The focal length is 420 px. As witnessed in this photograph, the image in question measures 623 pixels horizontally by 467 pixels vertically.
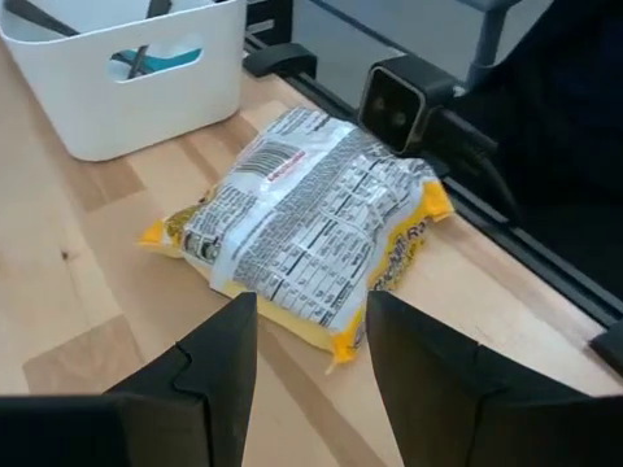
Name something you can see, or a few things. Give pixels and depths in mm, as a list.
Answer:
- black frame rail (537, 247): 243 mm

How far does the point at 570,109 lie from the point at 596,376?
47.6cm

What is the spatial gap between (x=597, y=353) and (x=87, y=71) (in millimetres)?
286

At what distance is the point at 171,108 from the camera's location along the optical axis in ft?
0.844

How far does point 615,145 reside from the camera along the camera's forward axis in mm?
524

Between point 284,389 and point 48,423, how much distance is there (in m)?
0.154

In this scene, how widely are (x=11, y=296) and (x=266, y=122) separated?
0.193 metres

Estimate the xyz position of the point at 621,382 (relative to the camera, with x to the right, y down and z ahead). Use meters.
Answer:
(0.137, 0.066, 0.195)

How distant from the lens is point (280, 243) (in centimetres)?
17.9

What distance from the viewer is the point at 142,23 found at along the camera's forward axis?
8.40 inches

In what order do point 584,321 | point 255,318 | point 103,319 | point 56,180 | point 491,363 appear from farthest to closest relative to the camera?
point 56,180, point 584,321, point 103,319, point 255,318, point 491,363

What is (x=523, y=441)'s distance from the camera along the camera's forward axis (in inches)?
2.02

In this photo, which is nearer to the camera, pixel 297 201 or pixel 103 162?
pixel 297 201

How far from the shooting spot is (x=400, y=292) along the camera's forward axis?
0.216 m

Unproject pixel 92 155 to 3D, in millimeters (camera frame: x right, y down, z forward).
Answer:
(-136, -49, 251)

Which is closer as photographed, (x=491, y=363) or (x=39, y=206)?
(x=491, y=363)

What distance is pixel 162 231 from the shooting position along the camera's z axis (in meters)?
0.201

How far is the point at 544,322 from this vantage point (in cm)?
21.2
